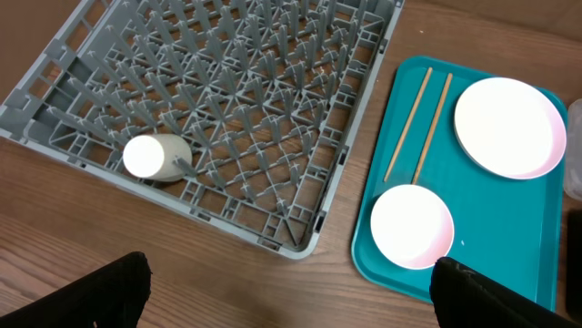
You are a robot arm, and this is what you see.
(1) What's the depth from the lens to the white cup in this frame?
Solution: Close to 39.2 centimeters.
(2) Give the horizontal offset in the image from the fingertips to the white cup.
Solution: Something like 18.6 centimeters to the left.
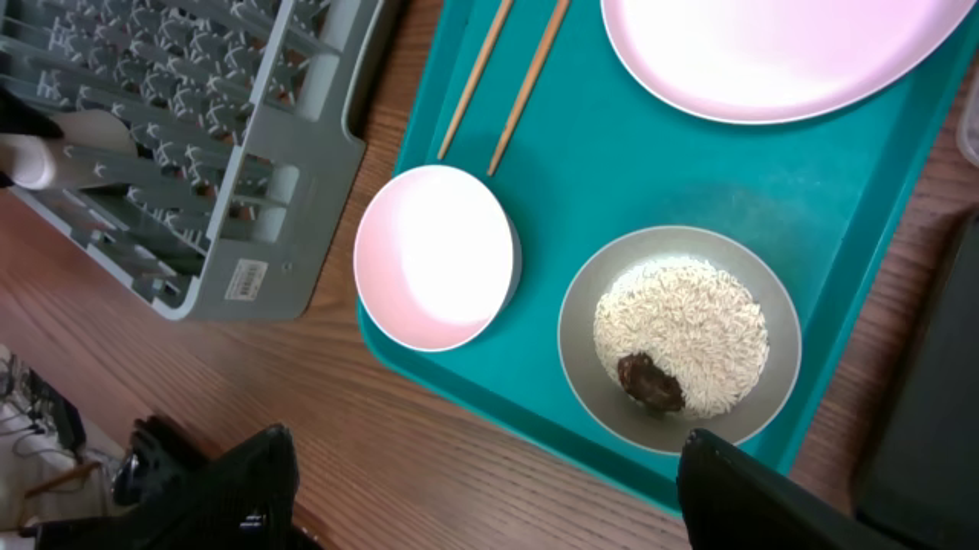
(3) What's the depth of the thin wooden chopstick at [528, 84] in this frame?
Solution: Close to 33.8 centimeters.
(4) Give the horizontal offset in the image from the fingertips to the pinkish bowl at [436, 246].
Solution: Something like 3.7 centimeters to the left.
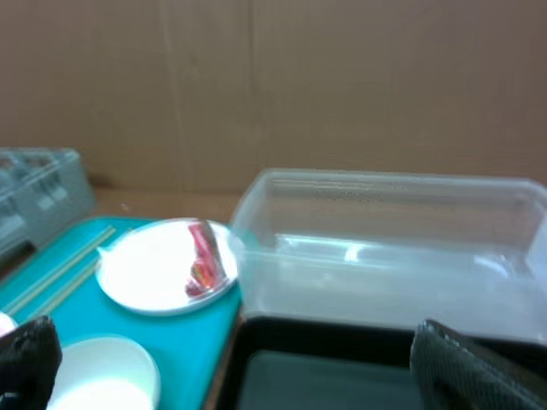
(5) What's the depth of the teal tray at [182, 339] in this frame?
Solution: Close to 37.9 centimeters.
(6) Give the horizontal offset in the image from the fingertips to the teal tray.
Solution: Something like 5.4 centimeters to the left.
